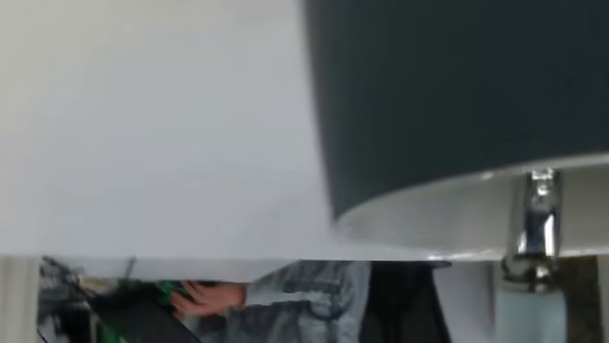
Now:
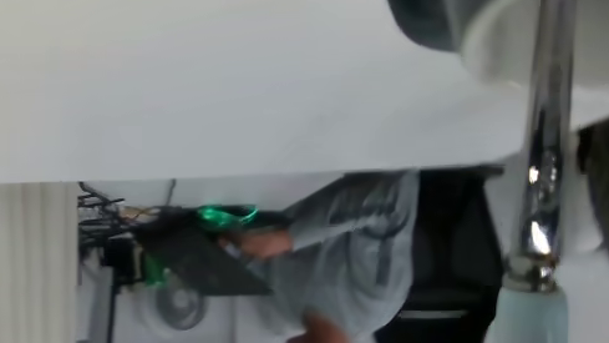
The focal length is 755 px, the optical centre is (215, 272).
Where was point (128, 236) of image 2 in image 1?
[86, 305]
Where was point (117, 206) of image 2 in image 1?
[77, 277]
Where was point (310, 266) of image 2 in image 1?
[263, 340]
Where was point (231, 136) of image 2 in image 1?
[190, 221]
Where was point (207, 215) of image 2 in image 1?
[165, 288]
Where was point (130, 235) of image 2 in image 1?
[87, 304]
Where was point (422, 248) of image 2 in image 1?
[375, 328]
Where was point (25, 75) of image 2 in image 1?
[1, 163]
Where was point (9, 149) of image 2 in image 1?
out of view
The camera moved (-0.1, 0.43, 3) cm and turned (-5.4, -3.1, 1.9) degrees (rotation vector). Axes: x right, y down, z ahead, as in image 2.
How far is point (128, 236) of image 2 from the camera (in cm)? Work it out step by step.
Same point in image 1: (86, 305)
Lens distortion: small
Corrected for the turn = (86, 305) rotated by (5.4, 3.1, -1.9) degrees = (128, 237)
Disparity in y = 237 - 236 = 1 px, too small to triangulate
Estimated depth ≈ 230.1 cm
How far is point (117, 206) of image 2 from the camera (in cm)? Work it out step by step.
Same point in image 1: (77, 277)
Lens distortion: small
Corrected for the turn = (77, 277) rotated by (5.4, 3.1, -1.9) degrees = (118, 210)
Disparity in y = 210 - 206 = 4 px, too small to triangulate
Estimated depth ≈ 165.0 cm
